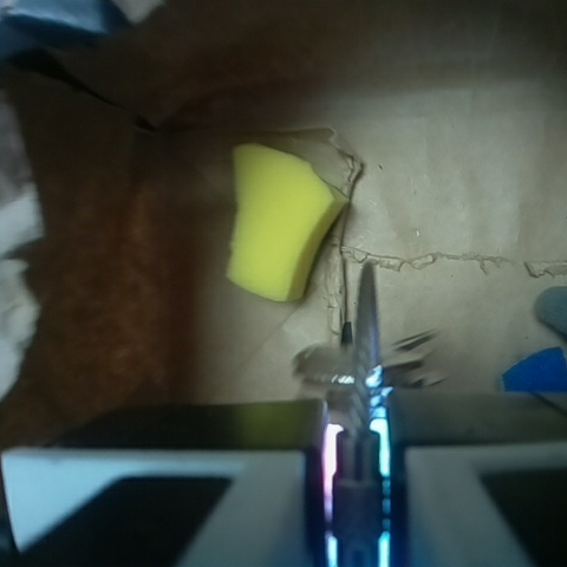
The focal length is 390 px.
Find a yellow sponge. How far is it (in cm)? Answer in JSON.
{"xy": [288, 207], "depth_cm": 14.4}
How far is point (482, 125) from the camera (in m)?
0.162
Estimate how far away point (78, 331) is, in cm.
15.1
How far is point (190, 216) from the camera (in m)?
0.182
